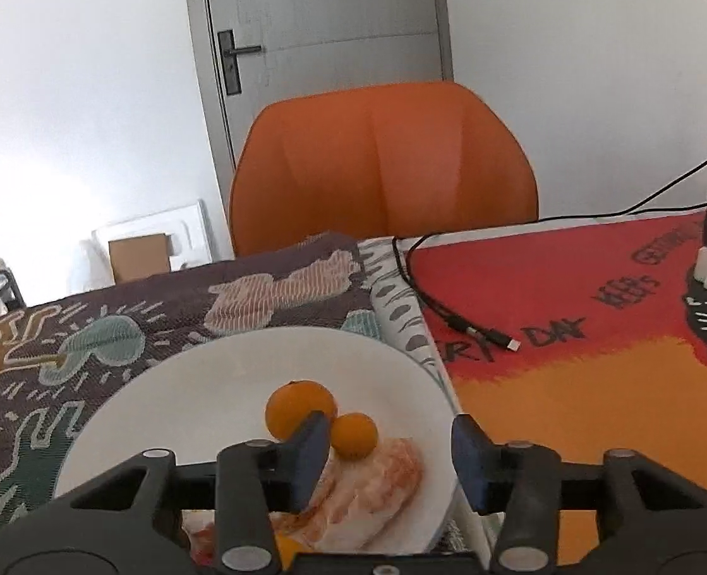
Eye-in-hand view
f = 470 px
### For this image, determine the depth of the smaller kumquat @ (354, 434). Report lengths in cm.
around 22.6 cm

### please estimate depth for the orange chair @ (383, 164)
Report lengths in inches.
around 29.9 in

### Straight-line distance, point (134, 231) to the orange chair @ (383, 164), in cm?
around 124.5 cm

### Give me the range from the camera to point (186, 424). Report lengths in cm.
around 26.2 cm

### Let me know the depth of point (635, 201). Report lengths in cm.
around 77.6 cm

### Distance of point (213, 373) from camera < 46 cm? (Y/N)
Y

